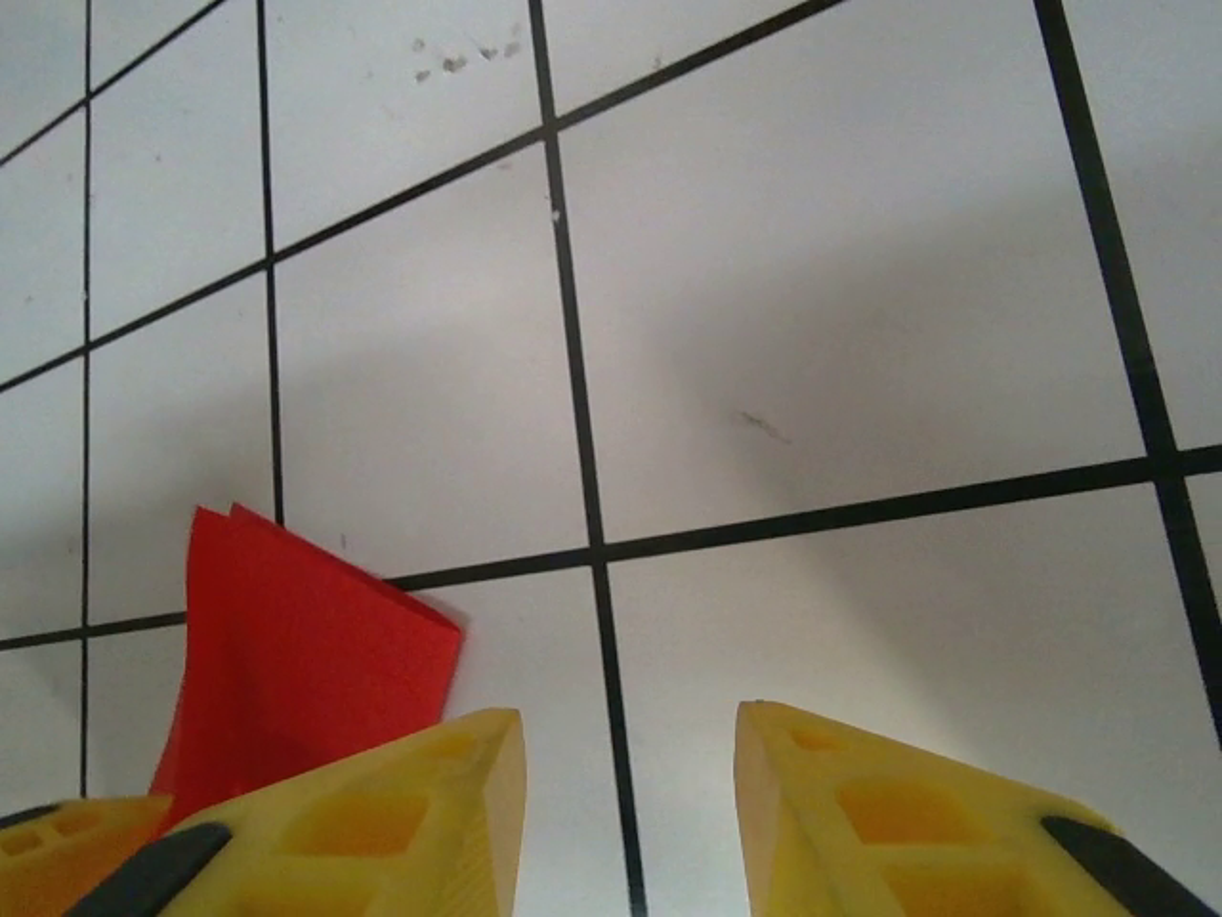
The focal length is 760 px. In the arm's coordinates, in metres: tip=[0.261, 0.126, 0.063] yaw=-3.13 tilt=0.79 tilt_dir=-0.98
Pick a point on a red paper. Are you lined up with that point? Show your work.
Red paper: at (316, 663)
Where the gripper would land if lowered straight down: (766, 693)
Error right in the image ~ -0.121 m
Error up in the image ~ 0.001 m
Image right, in the arm's axes = (cos(yaw), sin(yaw)) = (cos(-3.13), sin(-3.13)) = (-1.000, -0.012)
Image up, in the arm's axes = (-sin(yaw), cos(yaw)) = (0.012, -1.000)
Move = error right * image right + error up * image up = -0.121 * (-1.000, -0.012) + 0.001 * (0.012, -1.000) = (0.121, 0.000) m
Goal = tip + move = (0.261, 0.126) + (0.121, 0.000) = (0.382, 0.126) m
Distance to move = sqrt(0.121**2 + 0.000**2) = 0.121 m
Lined up (within 0.02 m)? 0.121 >= 0.02, so no
